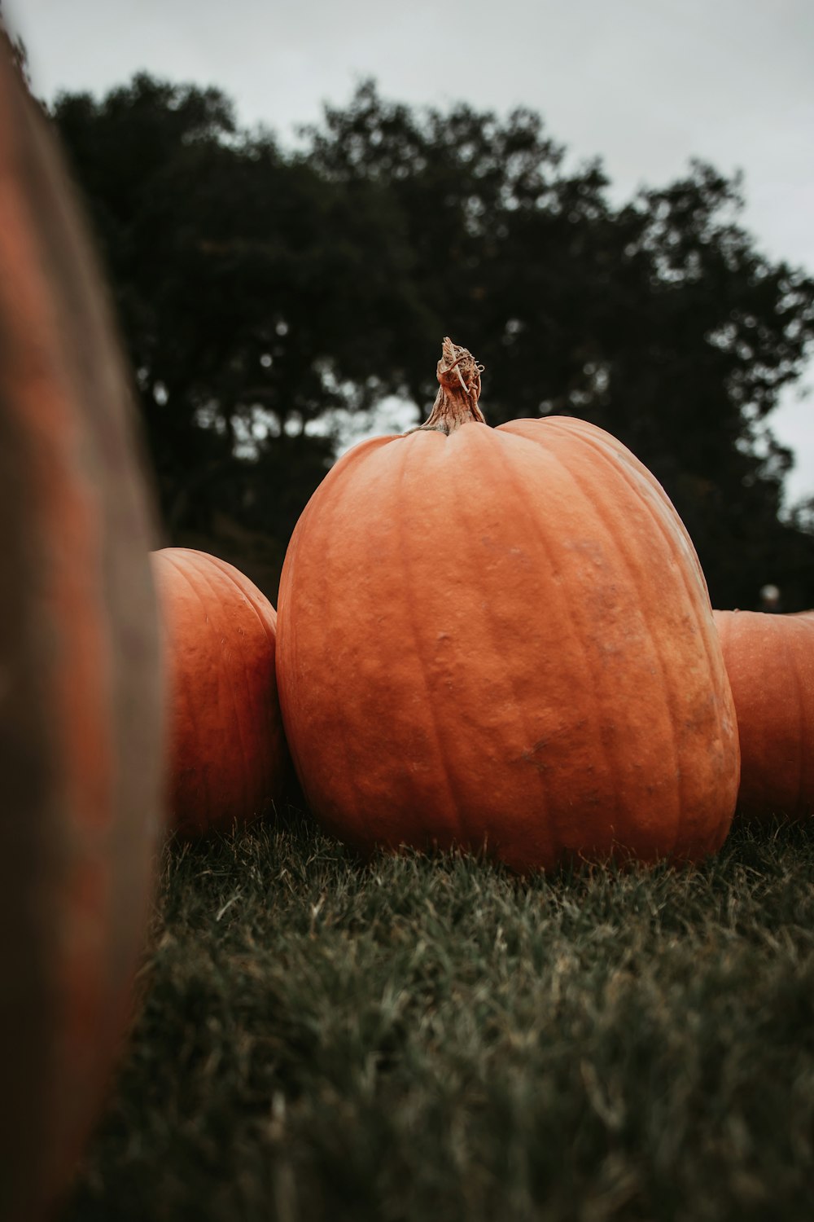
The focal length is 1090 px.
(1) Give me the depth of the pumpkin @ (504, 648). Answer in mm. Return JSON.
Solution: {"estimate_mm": 817}
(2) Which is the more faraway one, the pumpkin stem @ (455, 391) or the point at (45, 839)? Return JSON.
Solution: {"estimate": "pumpkin stem @ (455, 391)"}
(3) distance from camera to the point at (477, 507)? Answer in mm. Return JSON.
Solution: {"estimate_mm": 844}
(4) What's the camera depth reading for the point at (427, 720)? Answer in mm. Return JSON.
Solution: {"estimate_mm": 826}
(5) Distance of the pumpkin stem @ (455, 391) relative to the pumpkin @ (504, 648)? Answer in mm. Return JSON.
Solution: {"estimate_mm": 279}
